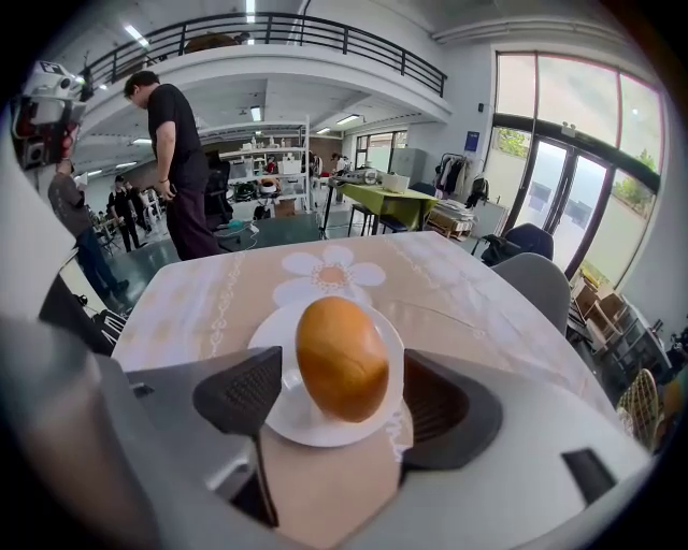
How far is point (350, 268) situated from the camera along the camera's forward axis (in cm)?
26.8

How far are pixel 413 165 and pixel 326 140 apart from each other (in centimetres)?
374.0

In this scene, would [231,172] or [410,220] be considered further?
[231,172]

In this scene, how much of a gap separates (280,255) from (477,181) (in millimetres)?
3940

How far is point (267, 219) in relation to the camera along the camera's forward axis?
8.801ft

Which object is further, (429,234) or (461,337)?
(429,234)

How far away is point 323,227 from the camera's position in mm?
2310

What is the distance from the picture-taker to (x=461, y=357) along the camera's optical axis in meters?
0.145

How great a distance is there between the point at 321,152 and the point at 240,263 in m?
6.954

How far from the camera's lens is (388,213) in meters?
1.441

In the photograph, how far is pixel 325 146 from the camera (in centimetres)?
531.9

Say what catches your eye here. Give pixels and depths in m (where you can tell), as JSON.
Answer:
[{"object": "plate", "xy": [275, 335], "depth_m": 0.156}, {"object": "bread roll", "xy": [341, 357]}]

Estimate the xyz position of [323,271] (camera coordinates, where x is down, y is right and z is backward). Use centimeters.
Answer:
(-0.2, -3.4, -25.7)

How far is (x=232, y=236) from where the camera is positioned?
6.639ft

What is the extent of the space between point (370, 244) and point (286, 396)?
299 millimetres

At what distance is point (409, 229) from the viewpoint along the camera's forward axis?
1.469m

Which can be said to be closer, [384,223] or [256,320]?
[256,320]

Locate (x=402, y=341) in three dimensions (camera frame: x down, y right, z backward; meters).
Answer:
(0.075, 0.064, -0.164)
